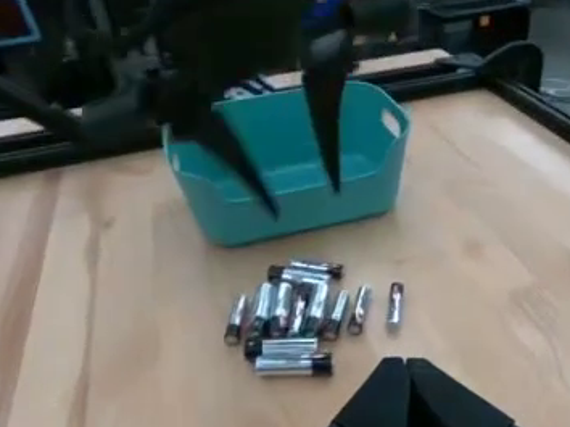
the thin dark cylindrical battery seen at x=361, y=305 from gripper fingertips (mm): 270
